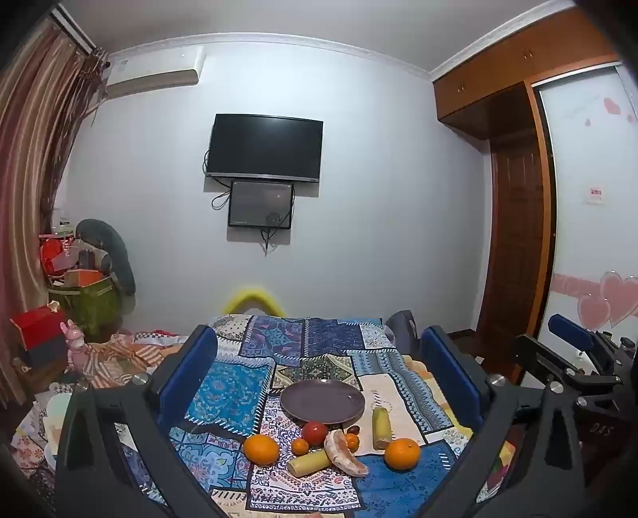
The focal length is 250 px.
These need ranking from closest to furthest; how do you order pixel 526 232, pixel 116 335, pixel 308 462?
pixel 308 462 → pixel 116 335 → pixel 526 232

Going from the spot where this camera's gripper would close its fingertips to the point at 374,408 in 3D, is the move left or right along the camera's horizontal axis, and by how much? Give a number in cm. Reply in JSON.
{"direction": "right", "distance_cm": 12.7}

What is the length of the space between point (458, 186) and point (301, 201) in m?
1.409

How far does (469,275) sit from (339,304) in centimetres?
133.7

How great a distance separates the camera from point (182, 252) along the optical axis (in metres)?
1.426

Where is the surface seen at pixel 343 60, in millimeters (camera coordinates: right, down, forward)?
(186, -1576, 1501)

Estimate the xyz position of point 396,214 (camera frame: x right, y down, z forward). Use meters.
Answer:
(0.567, -0.318, 1.750)

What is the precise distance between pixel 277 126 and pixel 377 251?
110.5cm

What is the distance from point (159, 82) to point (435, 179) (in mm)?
2326

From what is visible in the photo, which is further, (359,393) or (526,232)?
(526,232)

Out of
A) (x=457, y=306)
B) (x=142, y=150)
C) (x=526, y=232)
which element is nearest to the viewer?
(x=142, y=150)

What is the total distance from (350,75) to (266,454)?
7.110 feet

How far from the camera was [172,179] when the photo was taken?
1.352m

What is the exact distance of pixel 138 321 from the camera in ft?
4.534

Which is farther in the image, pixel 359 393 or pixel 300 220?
pixel 300 220

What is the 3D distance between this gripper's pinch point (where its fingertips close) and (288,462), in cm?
34.5

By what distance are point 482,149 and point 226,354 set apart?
2.694 meters

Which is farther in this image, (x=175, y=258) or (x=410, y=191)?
(x=410, y=191)

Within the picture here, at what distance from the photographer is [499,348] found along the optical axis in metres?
1.708

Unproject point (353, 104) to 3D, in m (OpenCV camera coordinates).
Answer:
(0.244, -1.134, 1.570)

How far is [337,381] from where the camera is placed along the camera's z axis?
0.579m

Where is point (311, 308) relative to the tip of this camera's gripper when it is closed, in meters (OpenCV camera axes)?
(-0.060, 0.321, 1.547)

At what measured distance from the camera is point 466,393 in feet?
0.232

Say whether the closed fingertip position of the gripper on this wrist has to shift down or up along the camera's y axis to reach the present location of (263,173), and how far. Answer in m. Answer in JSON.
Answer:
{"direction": "up", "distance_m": 0.547}

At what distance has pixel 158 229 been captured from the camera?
1.363 meters

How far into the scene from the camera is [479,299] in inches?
80.63

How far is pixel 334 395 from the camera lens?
0.533 metres
